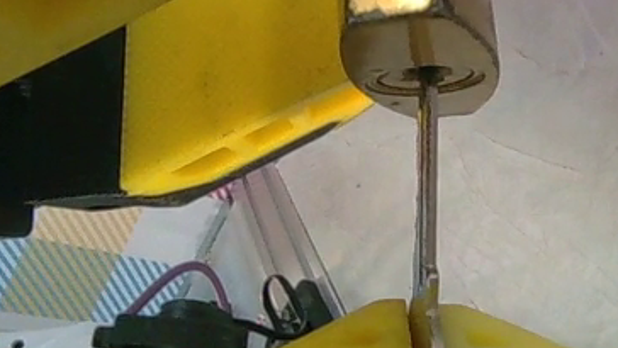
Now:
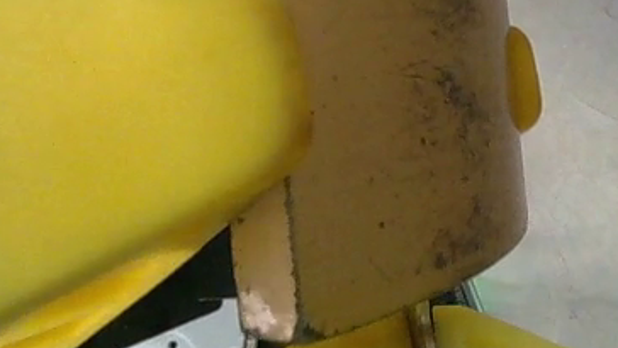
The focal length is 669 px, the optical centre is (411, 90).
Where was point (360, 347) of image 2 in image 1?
on the gripper
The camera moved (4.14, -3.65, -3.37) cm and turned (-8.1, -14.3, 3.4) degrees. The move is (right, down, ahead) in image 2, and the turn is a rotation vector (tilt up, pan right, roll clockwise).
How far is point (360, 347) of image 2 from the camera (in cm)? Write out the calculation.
In image 1: it moves with the camera, so can't triangulate
Depth by eye ≈ 7.9 cm
